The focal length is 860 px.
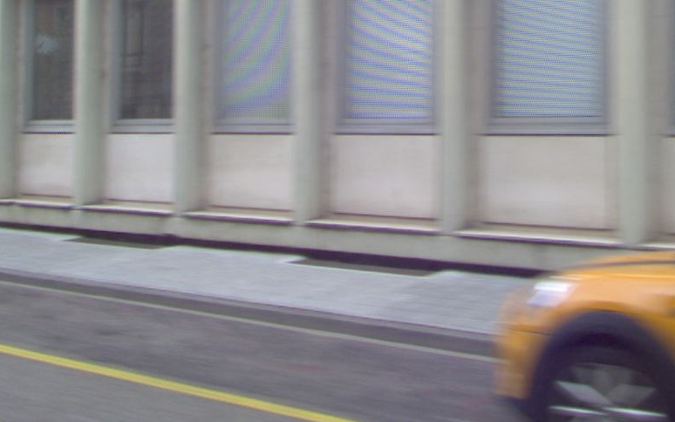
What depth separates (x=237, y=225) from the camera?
1078 cm

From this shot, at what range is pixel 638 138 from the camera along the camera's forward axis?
805cm

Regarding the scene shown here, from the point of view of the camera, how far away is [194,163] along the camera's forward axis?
1139 cm

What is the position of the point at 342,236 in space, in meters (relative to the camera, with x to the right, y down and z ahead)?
(0.06, 0.27, 9.94)

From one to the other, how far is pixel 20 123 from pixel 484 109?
788 centimetres

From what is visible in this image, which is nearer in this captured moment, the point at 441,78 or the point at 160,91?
the point at 441,78

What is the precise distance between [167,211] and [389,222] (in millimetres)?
3241

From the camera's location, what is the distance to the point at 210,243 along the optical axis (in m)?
11.4

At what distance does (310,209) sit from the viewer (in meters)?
10.3

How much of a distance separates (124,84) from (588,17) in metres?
6.89

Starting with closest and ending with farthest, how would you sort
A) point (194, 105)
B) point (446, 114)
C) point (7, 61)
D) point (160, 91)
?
point (446, 114)
point (194, 105)
point (7, 61)
point (160, 91)

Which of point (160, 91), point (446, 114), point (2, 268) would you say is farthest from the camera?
point (160, 91)

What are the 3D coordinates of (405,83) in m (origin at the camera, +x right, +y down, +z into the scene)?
(0.79, -1.43, 9.82)

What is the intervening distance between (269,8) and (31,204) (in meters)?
4.89

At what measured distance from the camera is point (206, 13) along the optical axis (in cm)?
1134

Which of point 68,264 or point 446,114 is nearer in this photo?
point 446,114

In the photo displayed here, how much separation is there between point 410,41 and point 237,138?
2.73 metres

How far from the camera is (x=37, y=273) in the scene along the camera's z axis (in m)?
9.48

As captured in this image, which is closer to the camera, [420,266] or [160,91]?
[420,266]

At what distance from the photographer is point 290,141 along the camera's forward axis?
35.2ft

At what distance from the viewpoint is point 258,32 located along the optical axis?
35.9 ft

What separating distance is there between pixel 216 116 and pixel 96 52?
238cm

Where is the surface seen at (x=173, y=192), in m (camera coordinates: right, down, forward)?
(-2.23, -0.26, 11.83)
